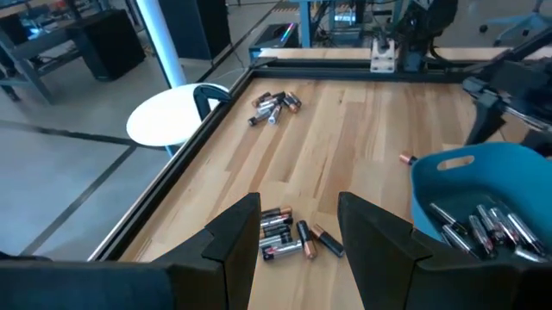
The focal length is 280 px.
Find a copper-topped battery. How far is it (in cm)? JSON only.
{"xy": [405, 158], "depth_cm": 43.1}
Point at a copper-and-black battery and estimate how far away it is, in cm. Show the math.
Location: (309, 249)
Endpoints: (300, 220), (312, 258)
Size in the image = √((312 - 300)² + (258 - 220)²) = 40 px
True size ≈ 4.9 cm
Depth = focal length × true size / size in the image = 280 × 4.9 / 40 = 34.3 cm
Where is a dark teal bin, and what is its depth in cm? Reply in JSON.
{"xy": [504, 179], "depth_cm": 33.8}
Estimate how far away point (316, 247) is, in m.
0.343
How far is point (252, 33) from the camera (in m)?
3.635
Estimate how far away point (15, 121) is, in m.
2.642
